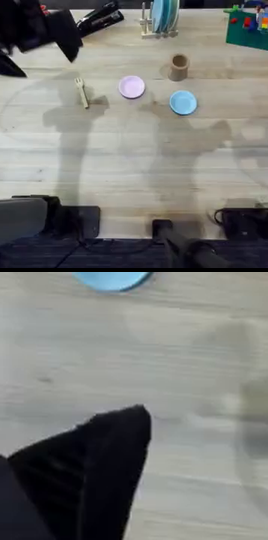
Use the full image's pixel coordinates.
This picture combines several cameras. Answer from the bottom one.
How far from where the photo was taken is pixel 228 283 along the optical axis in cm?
45.8

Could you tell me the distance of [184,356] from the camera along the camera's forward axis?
0.474 meters

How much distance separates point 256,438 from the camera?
464 mm

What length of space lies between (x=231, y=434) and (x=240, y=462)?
26 millimetres

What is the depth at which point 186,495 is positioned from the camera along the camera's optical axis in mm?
485

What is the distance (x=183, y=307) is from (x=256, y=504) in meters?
0.182

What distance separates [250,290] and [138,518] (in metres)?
0.221

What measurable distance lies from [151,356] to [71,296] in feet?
0.283

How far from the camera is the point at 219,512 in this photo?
47.9 cm

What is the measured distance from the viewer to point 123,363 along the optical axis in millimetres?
488

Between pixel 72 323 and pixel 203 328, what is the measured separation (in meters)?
0.112

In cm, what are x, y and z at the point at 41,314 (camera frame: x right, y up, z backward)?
(-7.7, 7.9, -50.2)

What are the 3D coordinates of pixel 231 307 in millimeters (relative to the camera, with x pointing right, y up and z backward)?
(81, 84, -459)

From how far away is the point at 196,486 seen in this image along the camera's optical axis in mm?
482

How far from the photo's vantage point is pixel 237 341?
0.461m

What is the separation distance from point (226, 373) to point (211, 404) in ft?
0.099

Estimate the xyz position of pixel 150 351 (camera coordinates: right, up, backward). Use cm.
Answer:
(1.4, 4.6, -48.1)

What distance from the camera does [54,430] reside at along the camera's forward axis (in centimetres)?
50.9
